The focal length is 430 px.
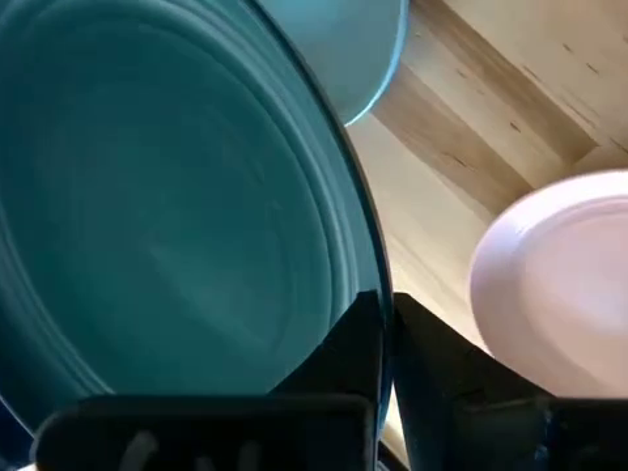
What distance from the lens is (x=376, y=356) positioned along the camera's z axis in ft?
0.232

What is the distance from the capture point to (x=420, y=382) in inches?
2.88

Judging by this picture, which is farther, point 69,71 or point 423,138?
point 423,138

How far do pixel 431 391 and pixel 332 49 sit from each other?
0.921 feet

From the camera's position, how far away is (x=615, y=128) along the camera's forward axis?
213mm

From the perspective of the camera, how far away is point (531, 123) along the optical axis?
23.9cm

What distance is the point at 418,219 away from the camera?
324 millimetres

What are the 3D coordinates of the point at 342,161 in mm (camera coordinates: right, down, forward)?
(7, -17, 100)

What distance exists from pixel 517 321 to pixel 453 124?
0.488 feet

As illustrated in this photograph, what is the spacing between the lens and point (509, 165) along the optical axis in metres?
0.259

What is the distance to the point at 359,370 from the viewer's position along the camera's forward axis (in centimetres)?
6.6

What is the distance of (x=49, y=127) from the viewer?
16.3 centimetres

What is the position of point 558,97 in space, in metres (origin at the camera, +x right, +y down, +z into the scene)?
(0.136, -0.077, 0.224)

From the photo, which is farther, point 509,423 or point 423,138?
point 423,138

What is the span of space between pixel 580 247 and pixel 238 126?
9.11 inches

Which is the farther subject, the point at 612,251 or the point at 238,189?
the point at 612,251

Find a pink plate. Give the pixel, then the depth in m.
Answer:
(623,276), 0.242 m

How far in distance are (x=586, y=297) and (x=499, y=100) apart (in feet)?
0.464
